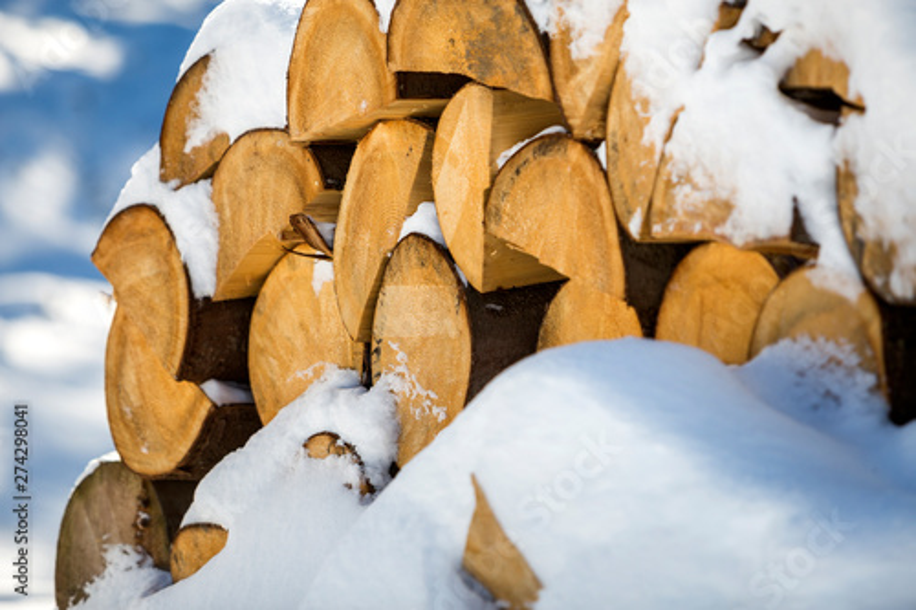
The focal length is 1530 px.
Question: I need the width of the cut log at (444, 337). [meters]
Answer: 0.16

